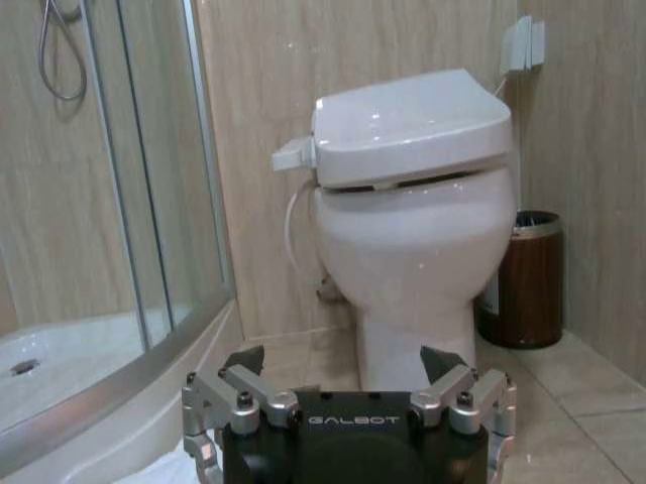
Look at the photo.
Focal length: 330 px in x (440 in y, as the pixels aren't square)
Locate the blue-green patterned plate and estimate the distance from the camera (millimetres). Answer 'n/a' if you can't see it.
n/a
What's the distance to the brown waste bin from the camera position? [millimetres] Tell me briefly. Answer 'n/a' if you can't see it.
929 mm, roughly.
